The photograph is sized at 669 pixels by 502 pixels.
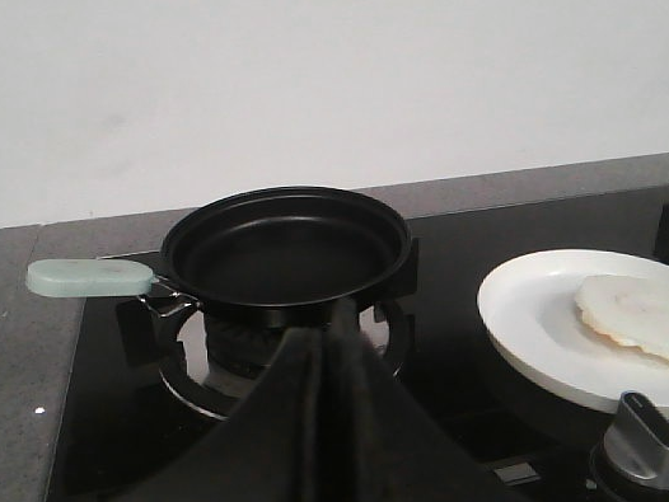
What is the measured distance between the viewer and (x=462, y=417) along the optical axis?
0.39 meters

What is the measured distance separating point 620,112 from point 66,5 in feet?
2.05

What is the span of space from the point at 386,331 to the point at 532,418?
11.7 centimetres

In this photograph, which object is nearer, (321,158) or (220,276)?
(220,276)

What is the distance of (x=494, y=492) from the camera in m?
0.07

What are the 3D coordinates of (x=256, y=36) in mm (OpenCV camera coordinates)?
(-78, -213, 614)

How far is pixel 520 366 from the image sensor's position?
40.8 centimetres

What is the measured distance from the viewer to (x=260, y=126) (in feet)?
2.17

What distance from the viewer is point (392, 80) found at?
669 millimetres

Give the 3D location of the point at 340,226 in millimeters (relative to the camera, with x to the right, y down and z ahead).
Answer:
(4, -19, 478)

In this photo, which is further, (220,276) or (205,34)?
(205,34)

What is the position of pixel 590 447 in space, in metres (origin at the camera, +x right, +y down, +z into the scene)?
(0.149, 0.114, 0.369)

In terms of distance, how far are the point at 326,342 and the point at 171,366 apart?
1.054ft

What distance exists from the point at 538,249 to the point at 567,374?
0.635 feet

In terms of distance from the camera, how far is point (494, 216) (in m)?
0.65

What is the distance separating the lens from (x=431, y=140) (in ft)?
2.35

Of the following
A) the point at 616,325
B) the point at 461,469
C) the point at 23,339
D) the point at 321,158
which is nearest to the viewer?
the point at 461,469

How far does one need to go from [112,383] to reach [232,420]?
377 millimetres

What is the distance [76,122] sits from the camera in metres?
0.61

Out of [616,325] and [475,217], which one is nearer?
[616,325]

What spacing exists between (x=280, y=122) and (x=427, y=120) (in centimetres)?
16.9

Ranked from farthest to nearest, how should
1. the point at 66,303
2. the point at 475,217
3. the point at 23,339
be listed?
1. the point at 475,217
2. the point at 66,303
3. the point at 23,339

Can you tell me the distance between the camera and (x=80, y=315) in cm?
50.4
